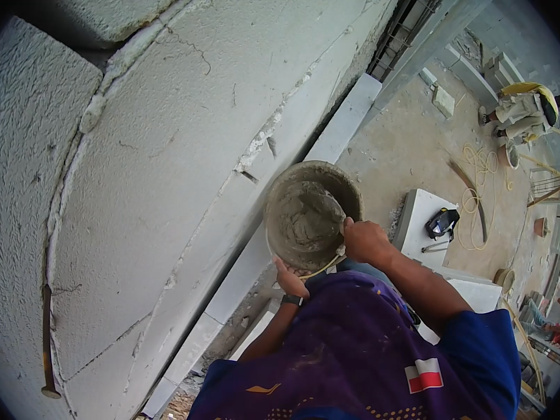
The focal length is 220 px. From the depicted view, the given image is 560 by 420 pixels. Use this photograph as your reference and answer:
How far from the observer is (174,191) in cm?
15.0

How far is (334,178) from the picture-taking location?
1.924 ft

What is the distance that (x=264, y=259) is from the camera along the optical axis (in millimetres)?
746

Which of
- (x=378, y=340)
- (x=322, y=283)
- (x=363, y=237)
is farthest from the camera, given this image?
(x=322, y=283)

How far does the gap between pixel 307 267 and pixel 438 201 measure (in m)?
1.135

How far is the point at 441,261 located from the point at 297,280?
125.3 centimetres

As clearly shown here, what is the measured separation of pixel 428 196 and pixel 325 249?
3.168ft

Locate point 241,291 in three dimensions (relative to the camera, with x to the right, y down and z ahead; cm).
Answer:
(-14.4, 30.6, 75.7)

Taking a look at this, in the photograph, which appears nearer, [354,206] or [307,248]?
[354,206]

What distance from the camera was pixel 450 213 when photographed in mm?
1061

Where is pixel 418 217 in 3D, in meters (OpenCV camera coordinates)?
(0.860, 0.044, 1.135)

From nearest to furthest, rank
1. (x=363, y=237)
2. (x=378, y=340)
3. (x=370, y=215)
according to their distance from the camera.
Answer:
(x=378, y=340) < (x=363, y=237) < (x=370, y=215)

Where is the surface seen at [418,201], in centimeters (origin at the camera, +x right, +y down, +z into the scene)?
(85.8, -5.6, 112.9)

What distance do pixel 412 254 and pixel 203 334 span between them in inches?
49.24

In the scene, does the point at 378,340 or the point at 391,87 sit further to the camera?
the point at 391,87

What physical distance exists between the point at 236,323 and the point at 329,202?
4.256 feet

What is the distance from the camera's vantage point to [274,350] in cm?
37.1

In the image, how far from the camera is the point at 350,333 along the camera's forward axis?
0.280 metres

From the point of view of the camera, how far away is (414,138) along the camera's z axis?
1314 mm

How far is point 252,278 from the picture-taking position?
752 mm

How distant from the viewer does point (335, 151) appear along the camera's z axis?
0.745m

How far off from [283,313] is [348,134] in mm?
640

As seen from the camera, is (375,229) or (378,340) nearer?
(378,340)
